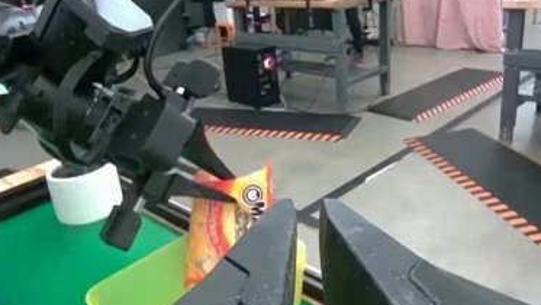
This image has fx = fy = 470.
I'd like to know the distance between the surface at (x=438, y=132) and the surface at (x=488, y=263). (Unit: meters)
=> I get 1.412 m.
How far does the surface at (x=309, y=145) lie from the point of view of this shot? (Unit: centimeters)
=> 318.7 cm or so.
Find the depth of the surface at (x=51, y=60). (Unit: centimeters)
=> 35.5 cm from the camera.
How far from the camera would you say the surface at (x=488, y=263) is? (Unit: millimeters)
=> Somewhere near 1896 mm.
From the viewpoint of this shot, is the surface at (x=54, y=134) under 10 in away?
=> No
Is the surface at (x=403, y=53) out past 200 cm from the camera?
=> Yes
